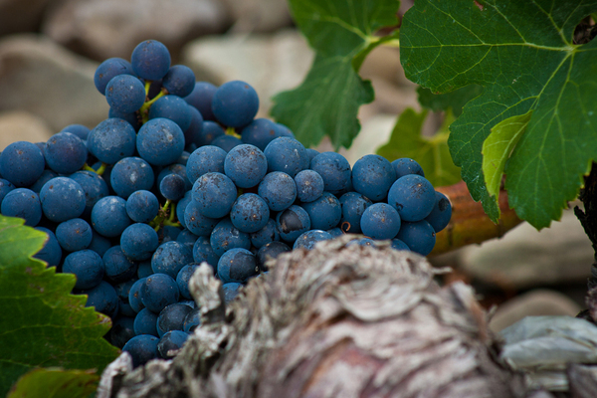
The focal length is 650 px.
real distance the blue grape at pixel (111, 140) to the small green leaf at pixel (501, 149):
0.12 m
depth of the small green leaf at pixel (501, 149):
0.19 m
